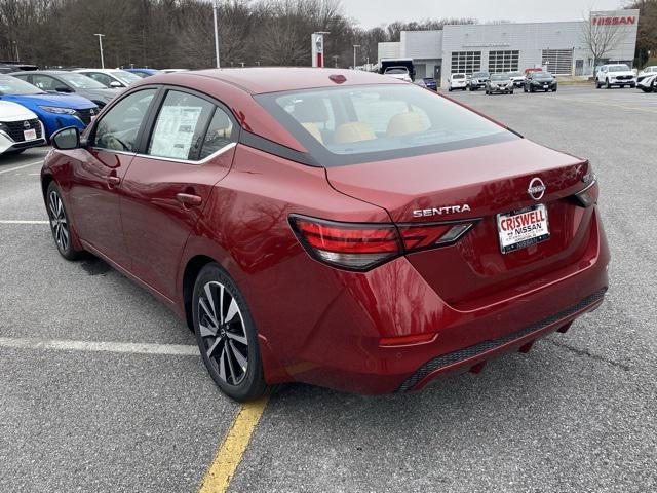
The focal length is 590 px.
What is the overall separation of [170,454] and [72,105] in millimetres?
12429

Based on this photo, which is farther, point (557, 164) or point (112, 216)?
point (112, 216)

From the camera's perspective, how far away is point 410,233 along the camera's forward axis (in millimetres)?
2188

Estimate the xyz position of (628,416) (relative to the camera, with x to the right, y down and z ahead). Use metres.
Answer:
(1.40, 0.79, 2.74)

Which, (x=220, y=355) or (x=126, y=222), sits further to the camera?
(x=126, y=222)

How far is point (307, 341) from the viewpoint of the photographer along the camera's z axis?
240cm

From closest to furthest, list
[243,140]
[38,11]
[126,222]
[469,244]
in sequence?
[469,244] → [243,140] → [126,222] → [38,11]

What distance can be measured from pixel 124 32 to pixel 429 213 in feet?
256

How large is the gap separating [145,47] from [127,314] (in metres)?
80.1

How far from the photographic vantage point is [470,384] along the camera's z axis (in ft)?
10.1

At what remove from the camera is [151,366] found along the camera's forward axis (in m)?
3.39

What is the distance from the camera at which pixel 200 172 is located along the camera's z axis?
116 inches

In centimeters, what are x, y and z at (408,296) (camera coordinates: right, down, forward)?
(30, 19, 221)

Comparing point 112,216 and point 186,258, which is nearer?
point 186,258

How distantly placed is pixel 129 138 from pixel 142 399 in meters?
1.70

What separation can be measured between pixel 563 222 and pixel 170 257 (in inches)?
79.2

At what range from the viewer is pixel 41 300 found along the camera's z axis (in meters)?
4.44

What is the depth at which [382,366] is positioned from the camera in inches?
88.5

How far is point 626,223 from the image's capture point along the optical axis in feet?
19.6

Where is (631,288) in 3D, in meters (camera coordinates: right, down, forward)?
(2.21, 0.30, 4.26)

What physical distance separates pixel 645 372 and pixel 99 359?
307cm

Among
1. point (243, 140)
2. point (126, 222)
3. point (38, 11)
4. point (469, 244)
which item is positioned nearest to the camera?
point (469, 244)

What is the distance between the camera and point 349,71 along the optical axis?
381 cm
